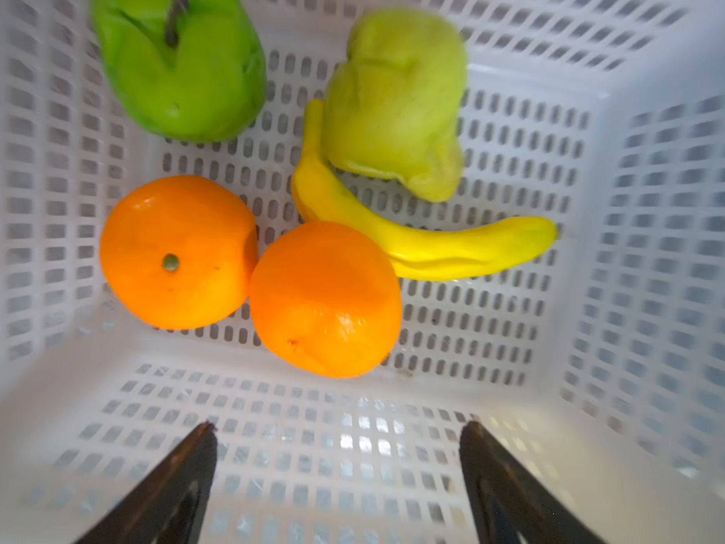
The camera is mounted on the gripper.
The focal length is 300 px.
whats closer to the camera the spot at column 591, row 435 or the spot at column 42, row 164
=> spot at column 42, row 164
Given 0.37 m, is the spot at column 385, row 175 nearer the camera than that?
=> yes
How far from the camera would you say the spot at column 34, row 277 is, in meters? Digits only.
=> 0.132
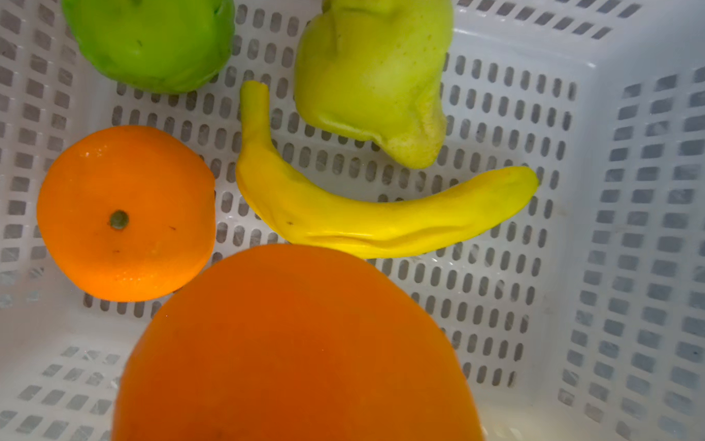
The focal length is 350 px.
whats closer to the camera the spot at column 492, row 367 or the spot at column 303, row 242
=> spot at column 303, row 242
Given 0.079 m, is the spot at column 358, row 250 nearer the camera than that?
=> no
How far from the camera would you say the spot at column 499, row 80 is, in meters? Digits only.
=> 0.213
